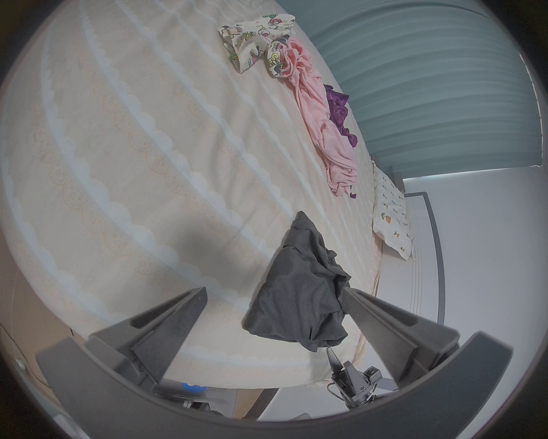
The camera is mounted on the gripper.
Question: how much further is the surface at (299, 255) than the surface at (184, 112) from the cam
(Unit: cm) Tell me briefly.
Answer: 8.2 cm, approximately.

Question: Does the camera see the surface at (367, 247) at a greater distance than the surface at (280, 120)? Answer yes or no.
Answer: yes

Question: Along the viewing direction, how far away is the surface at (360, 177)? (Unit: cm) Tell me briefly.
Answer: I'd estimate 65.7 cm.

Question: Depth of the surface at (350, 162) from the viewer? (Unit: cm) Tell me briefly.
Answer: It's roughly 34.2 cm from the lens.

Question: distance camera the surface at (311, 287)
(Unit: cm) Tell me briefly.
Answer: The surface at (311, 287) sits about 22.3 cm away.

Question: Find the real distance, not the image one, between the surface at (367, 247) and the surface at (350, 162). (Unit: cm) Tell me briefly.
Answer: Approximately 49.1 cm.

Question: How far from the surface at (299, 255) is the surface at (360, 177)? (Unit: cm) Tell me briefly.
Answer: Best guess: 65.3 cm.

